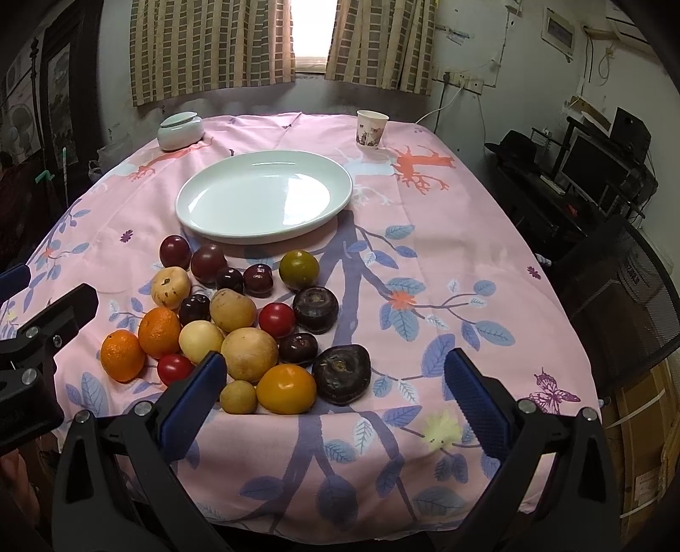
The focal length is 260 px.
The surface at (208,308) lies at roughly 213 mm from the camera.
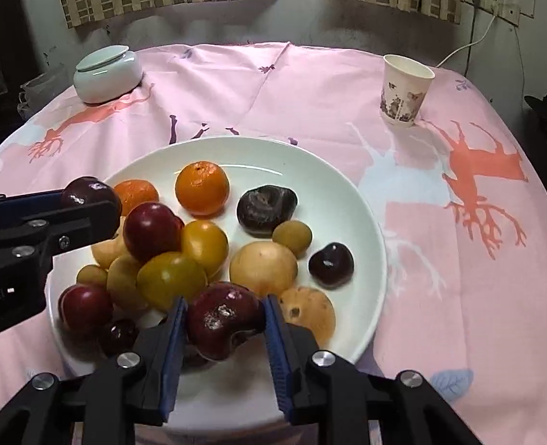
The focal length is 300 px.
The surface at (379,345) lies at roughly 185 mm from the camera.
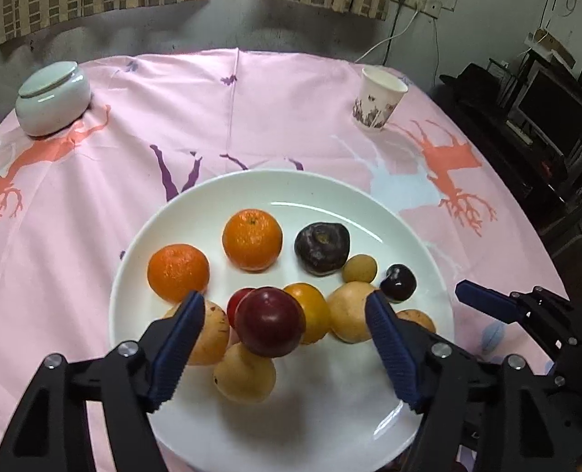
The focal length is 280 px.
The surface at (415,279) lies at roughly 219 mm from the camera.
